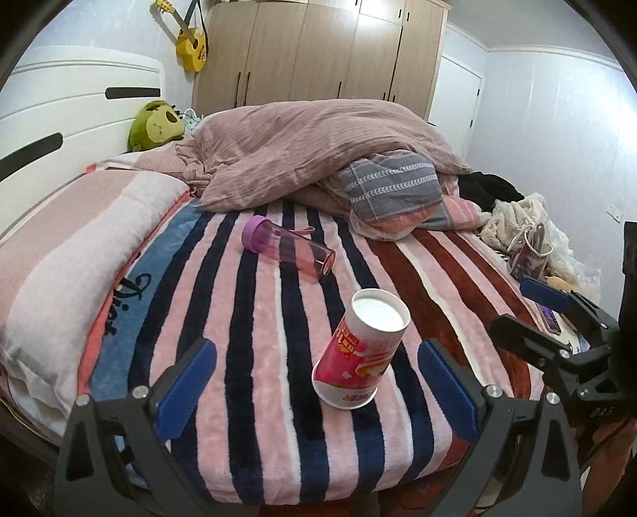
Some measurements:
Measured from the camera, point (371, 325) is 191mm away.
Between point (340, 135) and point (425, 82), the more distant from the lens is point (425, 82).
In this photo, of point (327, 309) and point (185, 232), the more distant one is point (185, 232).
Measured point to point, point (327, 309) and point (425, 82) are 2434mm apart.
